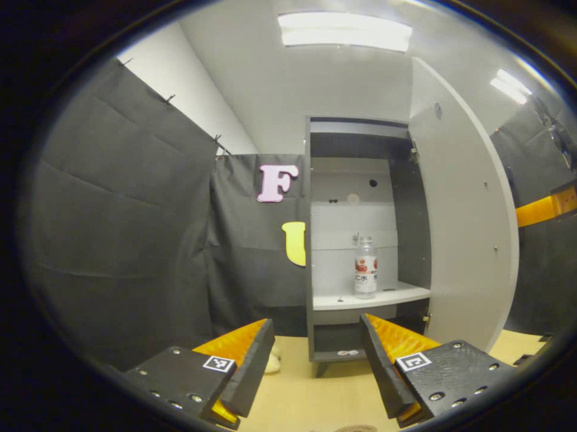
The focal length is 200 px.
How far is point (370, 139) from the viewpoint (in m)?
0.626

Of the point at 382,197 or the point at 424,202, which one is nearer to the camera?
the point at 424,202

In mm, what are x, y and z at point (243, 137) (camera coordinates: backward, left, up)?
(-2795, 746, 1425)

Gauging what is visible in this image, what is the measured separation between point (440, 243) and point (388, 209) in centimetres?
39.6

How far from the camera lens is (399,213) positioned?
718mm

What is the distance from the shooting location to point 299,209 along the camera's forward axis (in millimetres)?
1347

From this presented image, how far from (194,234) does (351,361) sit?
1.126m

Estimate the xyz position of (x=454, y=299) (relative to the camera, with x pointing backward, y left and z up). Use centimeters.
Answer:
(-29.0, -39.2, -23.4)

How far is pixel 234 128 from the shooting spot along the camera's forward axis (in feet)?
8.023

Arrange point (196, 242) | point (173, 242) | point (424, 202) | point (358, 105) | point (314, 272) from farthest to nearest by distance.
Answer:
point (358, 105), point (196, 242), point (173, 242), point (314, 272), point (424, 202)

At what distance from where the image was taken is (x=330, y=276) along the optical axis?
0.741 m

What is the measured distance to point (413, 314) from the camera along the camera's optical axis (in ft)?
1.589

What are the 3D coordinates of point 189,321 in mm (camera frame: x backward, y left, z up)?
(-856, 601, -688)

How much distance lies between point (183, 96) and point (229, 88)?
87.3cm

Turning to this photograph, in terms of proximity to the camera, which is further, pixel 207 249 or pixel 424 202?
pixel 207 249

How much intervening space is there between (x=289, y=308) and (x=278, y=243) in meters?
0.485

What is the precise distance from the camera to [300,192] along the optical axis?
1401 millimetres

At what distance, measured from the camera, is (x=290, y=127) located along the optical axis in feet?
9.188

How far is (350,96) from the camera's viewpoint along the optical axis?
196.9 centimetres

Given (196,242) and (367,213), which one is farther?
(196,242)

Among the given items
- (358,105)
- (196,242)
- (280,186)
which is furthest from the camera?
(358,105)

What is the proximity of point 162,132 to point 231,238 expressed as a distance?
89.7 centimetres

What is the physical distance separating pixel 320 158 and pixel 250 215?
0.671 meters
